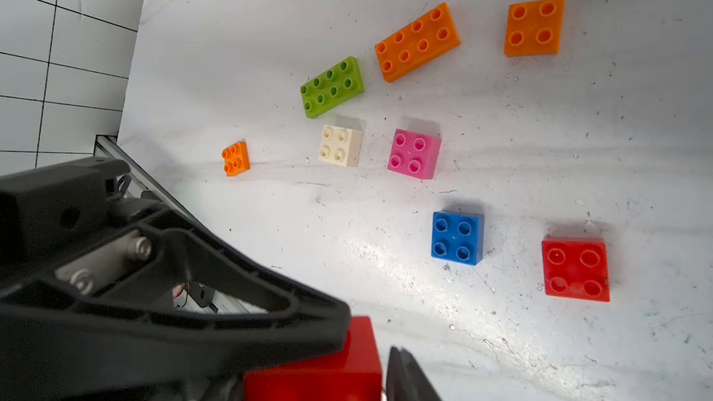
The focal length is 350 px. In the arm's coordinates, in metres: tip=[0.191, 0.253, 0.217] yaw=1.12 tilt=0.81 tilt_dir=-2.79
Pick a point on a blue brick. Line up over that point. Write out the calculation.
Blue brick: at (455, 229)
Where the gripper would land: (494, 261)
Gap right in the picture: about -0.022 m
Gap up in the picture: about 0.022 m
Picture right, in the arm's axes = (cos(yaw), sin(yaw)) = (cos(1.12), sin(1.12)) = (0.436, 0.900)
Picture up, in the arm's axes = (-sin(yaw), cos(yaw)) = (-0.900, 0.436)
Move = gap right * picture right + gap up * picture up = -0.022 * (0.436, 0.900) + 0.022 * (-0.900, 0.436) = (-0.029, -0.010) m
New position = tip + move = (0.191, 0.253) + (-0.029, -0.010) = (0.162, 0.243) m
Length of the move = sqrt((-0.029)^2 + (-0.010)^2) = 0.031 m
Lined up to begin with (within 0.02 m)? 0.031 >= 0.02, so no
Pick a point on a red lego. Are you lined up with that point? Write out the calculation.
Red lego: at (311, 400)
Where the gripper would land: (494, 261)
Gap right in the picture: about 0.009 m (measured parallel to the ground, though from here the point appears left of the landing spot)
Gap up in the picture: about 0.002 m
Picture right, in the arm's axes = (cos(yaw), sin(yaw)) = (cos(1.12), sin(1.12)) = (0.436, 0.900)
Picture up, in the arm's axes = (-sin(yaw), cos(yaw)) = (-0.900, 0.436)
Move = gap right * picture right + gap up * picture up = 0.009 * (0.436, 0.900) + 0.002 * (-0.900, 0.436) = (0.002, 0.009) m
New position = tip + move = (0.191, 0.253) + (0.002, 0.009) = (0.193, 0.262) m
Length of the move = sqrt(0.002^2 + 0.009^2) = 0.009 m
Lined up (within 0.02 m)? 0.009 < 0.02, so yes
